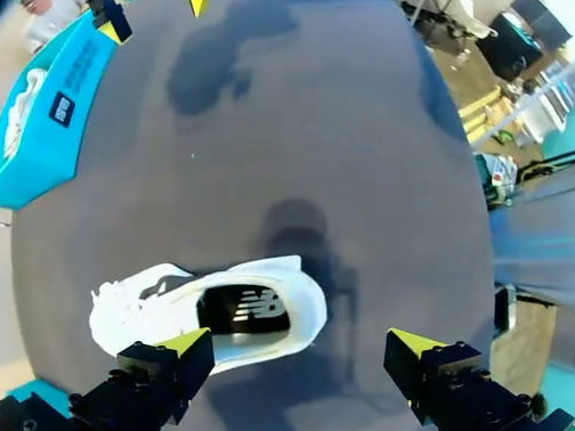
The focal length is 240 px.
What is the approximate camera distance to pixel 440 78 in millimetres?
307

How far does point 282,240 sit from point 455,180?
0.251m

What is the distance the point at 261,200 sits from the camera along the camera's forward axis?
0.900 ft

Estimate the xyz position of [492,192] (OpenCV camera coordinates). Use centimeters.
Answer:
(79.7, -12.0, 69.4)

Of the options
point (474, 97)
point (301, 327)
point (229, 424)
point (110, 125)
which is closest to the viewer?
point (301, 327)

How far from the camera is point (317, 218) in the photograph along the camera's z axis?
0.884 ft

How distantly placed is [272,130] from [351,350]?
28.3cm

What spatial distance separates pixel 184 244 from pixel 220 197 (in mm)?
71

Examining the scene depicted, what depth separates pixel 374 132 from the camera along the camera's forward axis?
287 mm

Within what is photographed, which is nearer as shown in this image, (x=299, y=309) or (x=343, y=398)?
(x=299, y=309)

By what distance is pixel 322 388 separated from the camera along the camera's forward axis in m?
0.233

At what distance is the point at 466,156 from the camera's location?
280 millimetres

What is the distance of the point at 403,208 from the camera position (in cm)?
26.9

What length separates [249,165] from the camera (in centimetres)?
28.2

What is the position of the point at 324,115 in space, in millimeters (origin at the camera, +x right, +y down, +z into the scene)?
(46, -130, 292)

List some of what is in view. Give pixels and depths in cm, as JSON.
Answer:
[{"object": "worktop", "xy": [315, 133], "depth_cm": 28.8}, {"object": "tabletop shoe", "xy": [293, 305], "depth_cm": 15.2}]

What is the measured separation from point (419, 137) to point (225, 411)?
1.482 feet

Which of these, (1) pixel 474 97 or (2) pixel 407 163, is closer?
(2) pixel 407 163
